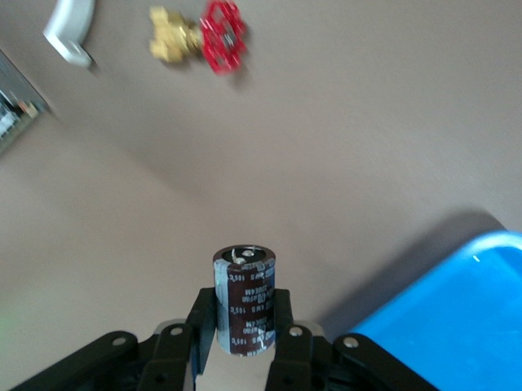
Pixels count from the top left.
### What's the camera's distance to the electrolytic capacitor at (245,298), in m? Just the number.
0.145

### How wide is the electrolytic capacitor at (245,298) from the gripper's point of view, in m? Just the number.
0.027

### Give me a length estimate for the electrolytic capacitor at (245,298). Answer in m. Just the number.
0.053

